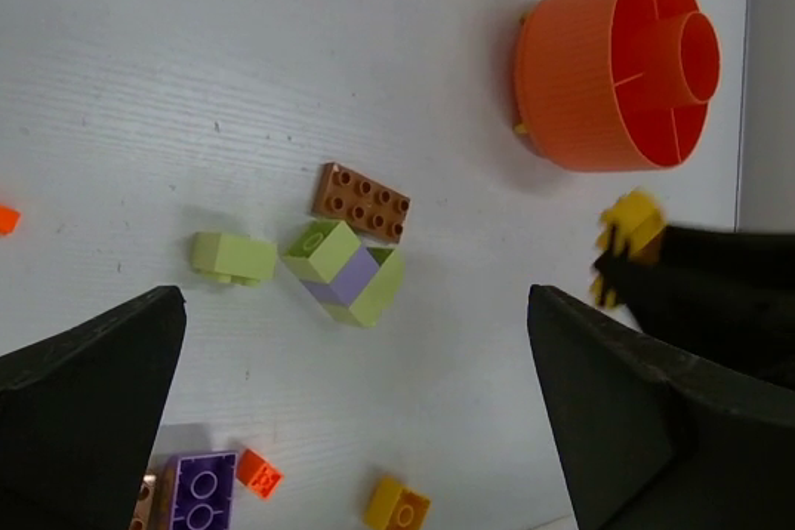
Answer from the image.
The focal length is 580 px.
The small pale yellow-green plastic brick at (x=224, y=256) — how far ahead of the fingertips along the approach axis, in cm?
8.6 cm

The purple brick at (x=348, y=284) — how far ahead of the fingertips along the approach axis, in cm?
10.1 cm

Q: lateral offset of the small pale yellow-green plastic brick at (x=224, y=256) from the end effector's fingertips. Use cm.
left 6.6 cm

